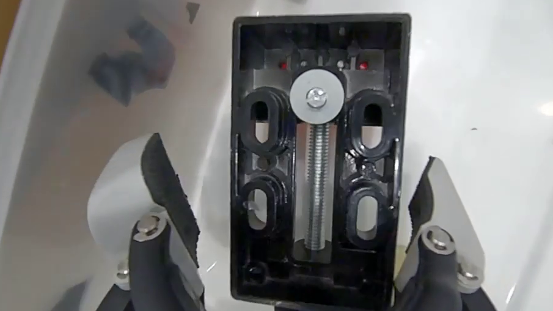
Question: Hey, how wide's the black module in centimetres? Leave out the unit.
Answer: 5.9

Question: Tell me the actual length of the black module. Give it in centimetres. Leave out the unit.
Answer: 10.0

